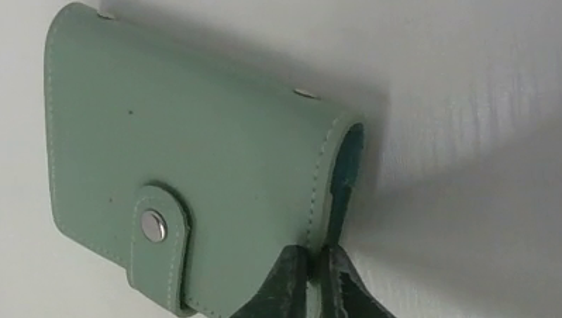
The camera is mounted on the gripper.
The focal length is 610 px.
1. Please report the distance between the lens and the spot at pixel (x=373, y=16).
A. 9.6 in
B. 17.2 in
C. 5.4 in
D. 3.0 in
C
2. distance from camera to the spot at pixel (x=88, y=9)?
A. 3.7 in
B. 7.2 in
C. 1.9 in
D. 13.9 in
B
3. Which is closer to where the photo was taken from, the spot at pixel (x=213, y=33) or the spot at pixel (x=2, y=51)?
A. the spot at pixel (x=213, y=33)
B. the spot at pixel (x=2, y=51)
A
4. Could you estimate how much farther the spot at pixel (x=42, y=294) is from the camera than the spot at pixel (x=548, y=110)?
A. 4.1 in
B. 6.1 in
B
5. what is distance of the spot at pixel (x=288, y=283) to the camera
A. 2.2 in
B. 4.4 in
B
6. Could you work out the distance between the spot at pixel (x=42, y=294) and the spot at pixel (x=288, y=283)?
A. 16.5 in
B. 7.7 in
B
7. Tell me the distance between the spot at pixel (x=373, y=16) and the spot at pixel (x=2, y=51).
A. 6.5 in
B. 9.9 in
A
